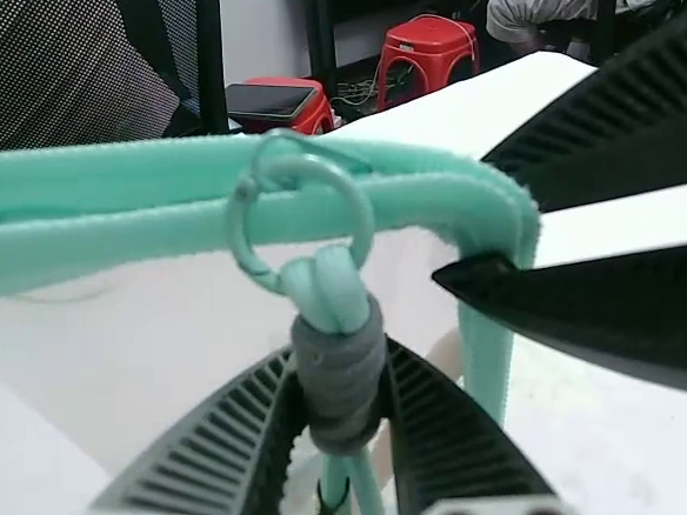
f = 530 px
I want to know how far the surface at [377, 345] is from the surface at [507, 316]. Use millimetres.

24 millimetres

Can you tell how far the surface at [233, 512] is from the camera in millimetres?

76 millimetres

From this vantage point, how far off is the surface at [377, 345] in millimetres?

97 millimetres

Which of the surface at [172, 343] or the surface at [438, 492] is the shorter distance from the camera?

the surface at [438, 492]

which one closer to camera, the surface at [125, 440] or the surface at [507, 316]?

the surface at [507, 316]

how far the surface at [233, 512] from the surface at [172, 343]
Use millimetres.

302 millimetres

